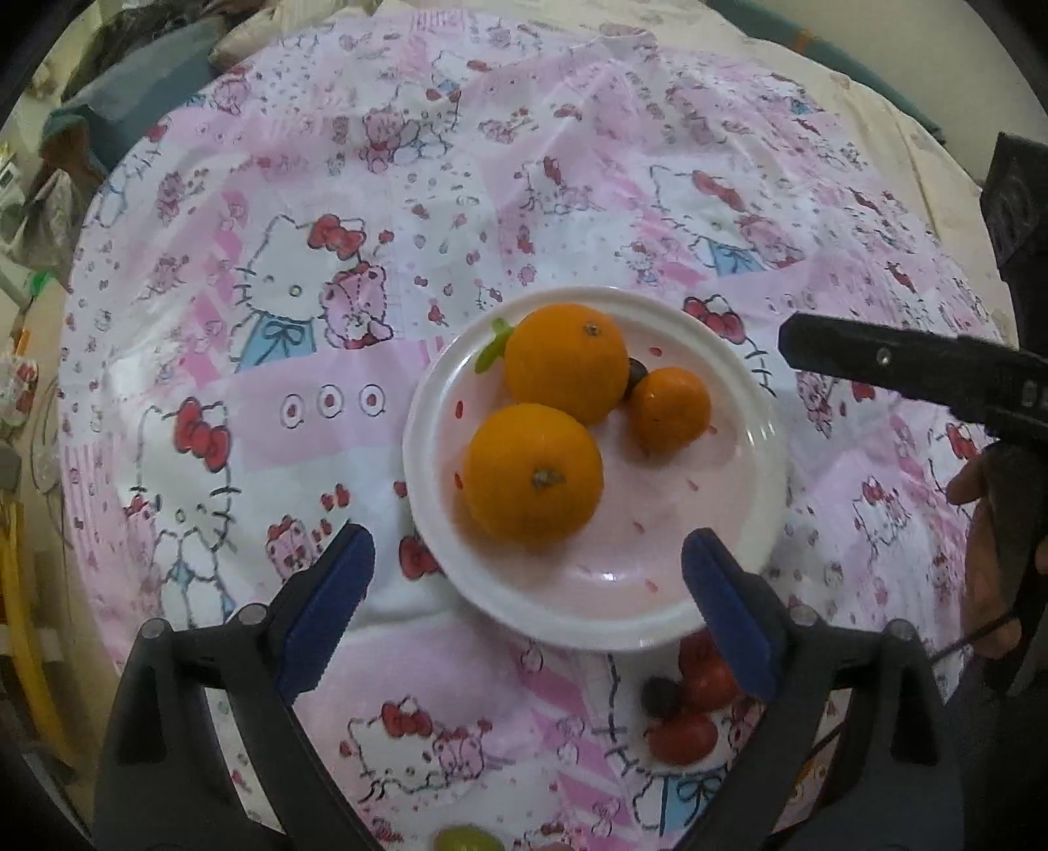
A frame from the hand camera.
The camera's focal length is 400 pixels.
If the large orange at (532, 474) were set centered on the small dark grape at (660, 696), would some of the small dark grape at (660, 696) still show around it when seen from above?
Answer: no
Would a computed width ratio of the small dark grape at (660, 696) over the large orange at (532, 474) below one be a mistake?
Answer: no
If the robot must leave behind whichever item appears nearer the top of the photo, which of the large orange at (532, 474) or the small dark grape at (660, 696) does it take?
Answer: the small dark grape
